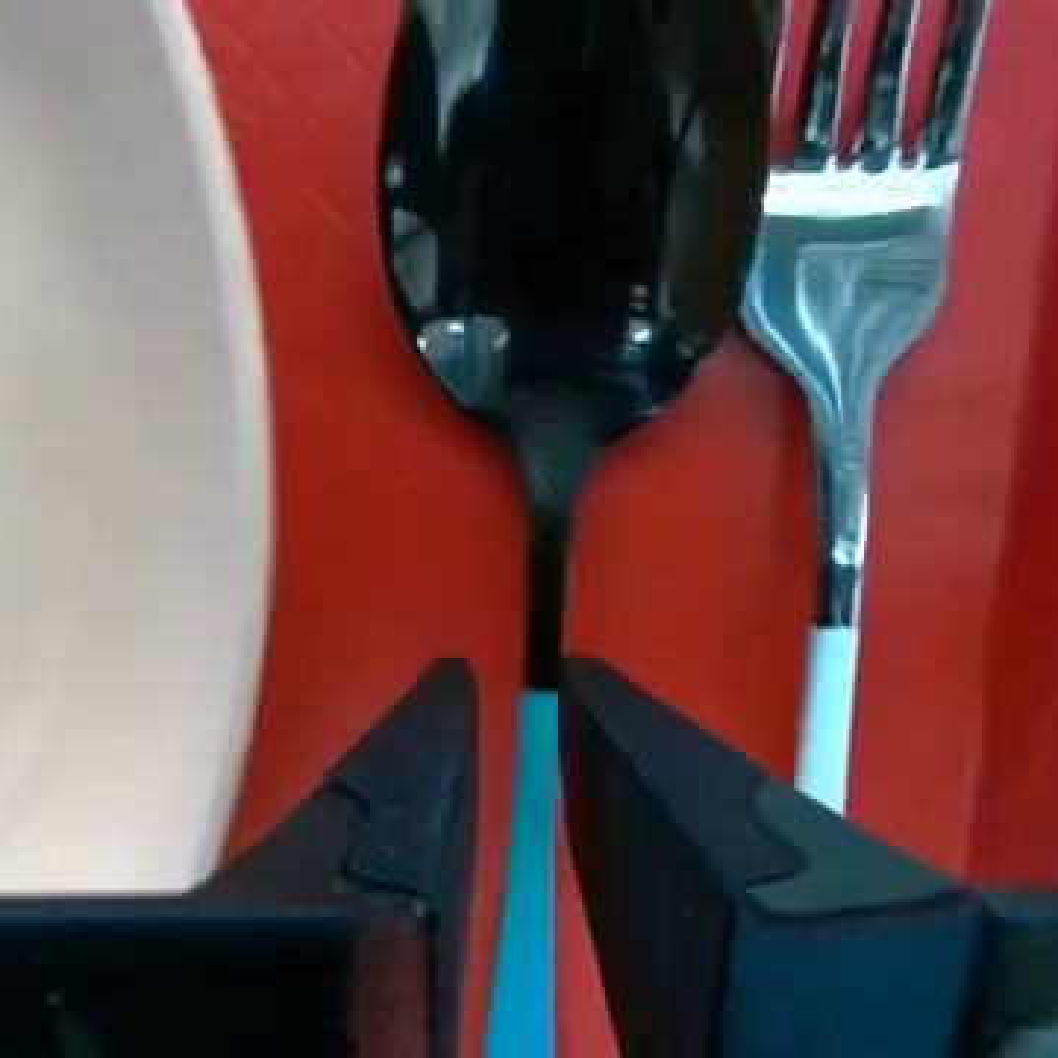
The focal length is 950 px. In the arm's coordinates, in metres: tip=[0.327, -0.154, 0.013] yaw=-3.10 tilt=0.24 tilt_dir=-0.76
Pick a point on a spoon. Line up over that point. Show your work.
Spoon: at (551, 204)
Spot straight below the gripper: (537, 652)
Error right in the image ≈ 0.001 m
Error up in the image ≈ 0.055 m
Image right, in the arm's axes = (cos(yaw), sin(yaw)) = (cos(-3.10), sin(-3.10)) = (-0.999, -0.042)
Image up, in the arm's axes = (-sin(yaw), cos(yaw)) = (0.042, -0.999)
Move = error right × image right + error up × image up = 0.001 × (-0.999, -0.042) + 0.055 × (0.042, -0.999) = (0.001, -0.055) m
Goal = tip + move = (0.327, -0.154) + (0.001, -0.055) = (0.328, -0.209) m
Length of the move = √(0.001² + (-0.055)²) = 0.055 m
Lined up before the move (within 0.02 m)? 0.055 ≥ 0.02, so no
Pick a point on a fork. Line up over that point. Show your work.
Fork: at (850, 324)
Spot straight below the gripper: (537, 652)
Error right in the image ≈ 0.036 m
Error up in the image ≈ 0.043 m
Image right, in the arm's axes = (cos(yaw), sin(yaw)) = (cos(-3.10), sin(-3.10)) = (-0.999, -0.042)
Image up, in the arm's axes = (-sin(yaw), cos(yaw)) = (0.042, -0.999)
Move = error right × image right + error up × image up = 0.036 × (-0.999, -0.042) + 0.043 × (0.042, -0.999) = (-0.034, -0.044) m
Goal = tip + move = (0.327, -0.154) + (-0.034, -0.044) = (0.293, -0.198) m
Length of the move = √((-0.034)² + (-0.044)²) = 0.056 m
Lined up before the move (within 0.02 m)? 0.056 ≥ 0.02, so no
